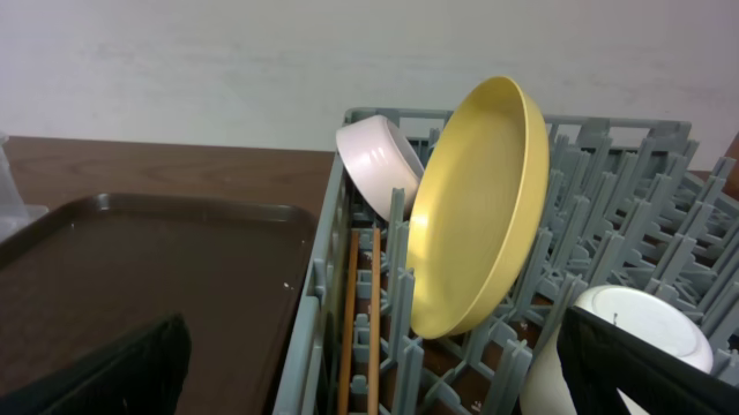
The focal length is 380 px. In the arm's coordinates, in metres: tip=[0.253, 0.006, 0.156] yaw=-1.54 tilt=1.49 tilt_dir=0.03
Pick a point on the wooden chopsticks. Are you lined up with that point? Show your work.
Wooden chopsticks: at (374, 324)
Spot straight below the gripper: below the image
Offset right in the image: about 0.007 m
Offset up in the image: about 0.142 m
Image right, in the arm's axes = (cos(yaw), sin(yaw)) = (cos(-1.54), sin(-1.54)) = (0.031, -1.000)
Image up, in the arm's axes = (-sin(yaw), cos(yaw)) = (1.000, 0.031)
Move = offset right * image right + offset up * image up = 0.007 * (0.031, -1.000) + 0.142 * (1.000, 0.031) = (0.142, -0.003) m
Goal = tip + move = (0.253, 0.006) + (0.142, -0.003) = (0.395, 0.003) m
Length of the move = sqrt(0.142^2 + (-0.003)^2) = 0.142 m
Lined up (within 0.02 m)? 0.142 >= 0.02, so no
